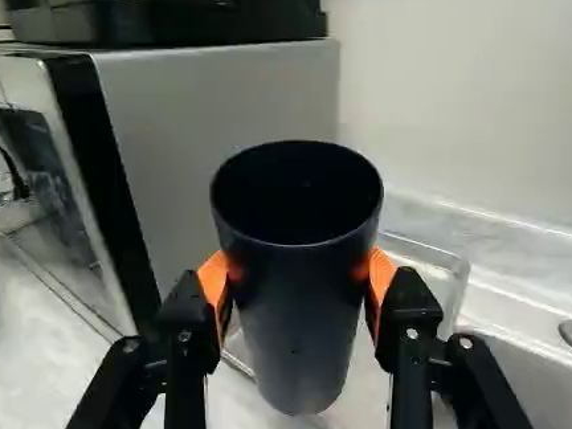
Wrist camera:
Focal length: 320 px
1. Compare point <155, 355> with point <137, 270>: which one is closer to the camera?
point <155, 355>
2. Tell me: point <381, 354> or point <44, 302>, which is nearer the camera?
point <381, 354>
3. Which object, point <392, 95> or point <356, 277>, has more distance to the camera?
point <392, 95>
